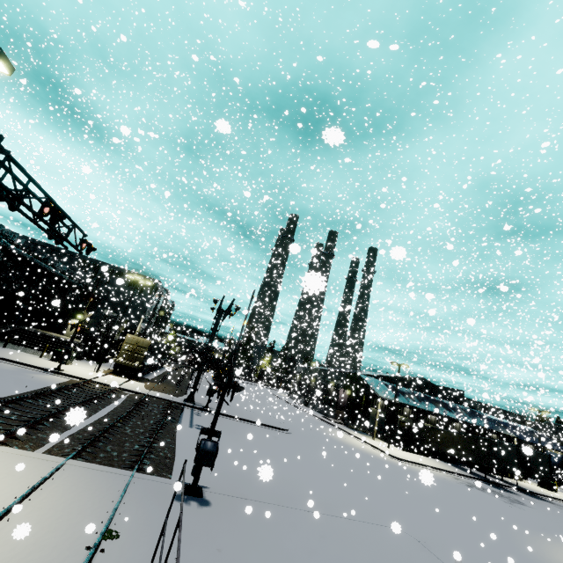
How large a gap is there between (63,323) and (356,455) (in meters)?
42.7

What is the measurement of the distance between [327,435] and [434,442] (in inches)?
646

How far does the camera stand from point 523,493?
3044cm

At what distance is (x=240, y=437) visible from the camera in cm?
1947

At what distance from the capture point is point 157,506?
8094 mm

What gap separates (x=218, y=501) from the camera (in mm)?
9344

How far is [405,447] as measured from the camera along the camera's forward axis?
136 ft

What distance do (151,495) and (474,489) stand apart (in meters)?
29.5

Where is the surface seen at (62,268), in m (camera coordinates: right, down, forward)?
(-31.41, -1.83, 40.28)

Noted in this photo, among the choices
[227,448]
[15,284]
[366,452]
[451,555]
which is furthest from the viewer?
[15,284]

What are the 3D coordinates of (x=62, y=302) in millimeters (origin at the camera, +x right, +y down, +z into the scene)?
(-30480, 2882, 39250)

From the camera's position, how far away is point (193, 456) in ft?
44.3

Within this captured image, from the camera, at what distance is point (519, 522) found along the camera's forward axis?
18.7m

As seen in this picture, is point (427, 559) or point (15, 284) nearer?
point (427, 559)

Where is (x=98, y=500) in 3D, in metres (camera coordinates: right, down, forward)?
(-4.92, 5.89, 7.59)

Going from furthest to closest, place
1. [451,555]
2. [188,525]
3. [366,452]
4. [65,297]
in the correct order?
1. [65,297]
2. [366,452]
3. [451,555]
4. [188,525]

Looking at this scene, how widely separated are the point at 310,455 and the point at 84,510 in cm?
1651

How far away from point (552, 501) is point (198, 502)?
4229cm

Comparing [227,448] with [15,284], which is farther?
[15,284]

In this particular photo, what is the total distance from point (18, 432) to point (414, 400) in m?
45.8

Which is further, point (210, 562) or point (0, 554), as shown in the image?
point (210, 562)

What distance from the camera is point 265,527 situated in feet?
28.3

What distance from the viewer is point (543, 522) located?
67.6ft
